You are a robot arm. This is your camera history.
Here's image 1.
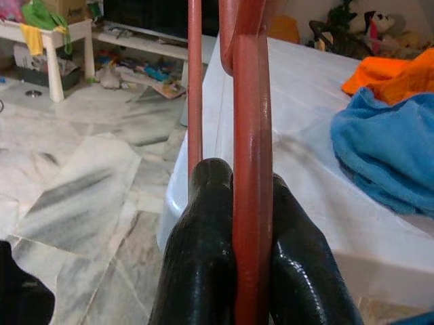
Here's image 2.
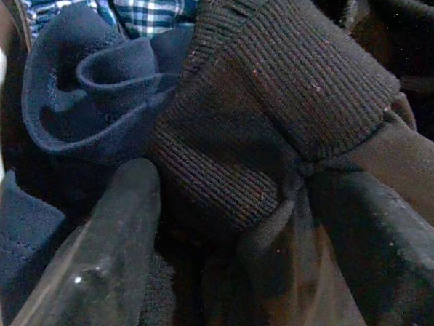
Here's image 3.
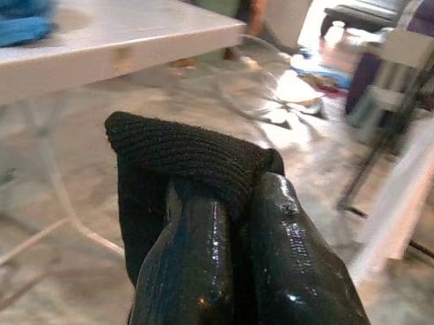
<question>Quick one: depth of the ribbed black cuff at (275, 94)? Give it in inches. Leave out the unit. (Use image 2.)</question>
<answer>3.2</answer>
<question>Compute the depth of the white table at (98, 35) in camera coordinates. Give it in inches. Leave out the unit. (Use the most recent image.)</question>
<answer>16.9</answer>
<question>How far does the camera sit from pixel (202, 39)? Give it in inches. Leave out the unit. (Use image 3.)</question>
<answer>23.3</answer>
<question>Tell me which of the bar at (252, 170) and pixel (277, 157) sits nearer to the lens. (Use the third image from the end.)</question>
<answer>bar at (252, 170)</answer>
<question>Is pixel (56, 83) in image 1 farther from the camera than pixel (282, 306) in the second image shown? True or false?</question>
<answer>True.</answer>
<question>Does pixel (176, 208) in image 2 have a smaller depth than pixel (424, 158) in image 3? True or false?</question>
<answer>True.</answer>
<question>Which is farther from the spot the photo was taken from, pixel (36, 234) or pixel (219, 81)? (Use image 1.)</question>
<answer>pixel (36, 234)</answer>
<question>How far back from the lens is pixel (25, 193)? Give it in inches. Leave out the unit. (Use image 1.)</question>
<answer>38.5</answer>
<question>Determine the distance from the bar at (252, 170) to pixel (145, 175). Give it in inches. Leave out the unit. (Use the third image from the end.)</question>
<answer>46.2</answer>
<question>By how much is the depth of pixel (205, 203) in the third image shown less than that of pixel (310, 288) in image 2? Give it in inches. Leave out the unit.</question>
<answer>1.0</answer>
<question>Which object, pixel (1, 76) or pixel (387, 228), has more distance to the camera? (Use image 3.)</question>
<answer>pixel (387, 228)</answer>
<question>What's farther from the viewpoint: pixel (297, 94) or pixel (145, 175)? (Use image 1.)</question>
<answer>pixel (145, 175)</answer>
